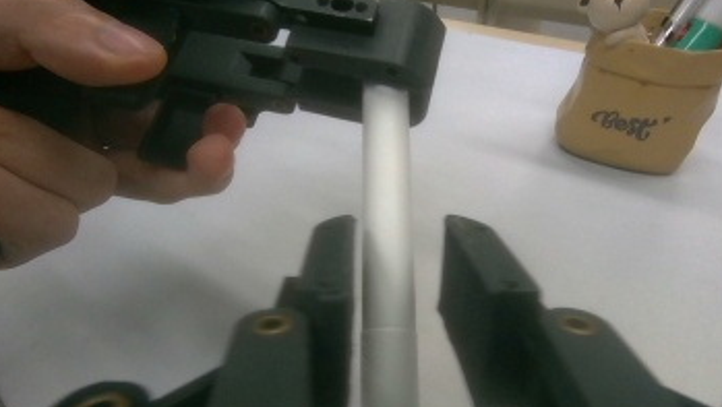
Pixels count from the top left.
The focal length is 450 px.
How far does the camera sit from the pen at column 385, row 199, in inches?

4.5

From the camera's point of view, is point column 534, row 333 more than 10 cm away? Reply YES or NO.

NO

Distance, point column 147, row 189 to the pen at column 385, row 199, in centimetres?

9.2

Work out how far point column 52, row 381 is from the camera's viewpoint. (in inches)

7.0

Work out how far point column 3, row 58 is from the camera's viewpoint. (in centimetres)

11.5

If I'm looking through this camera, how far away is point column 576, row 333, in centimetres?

6.5

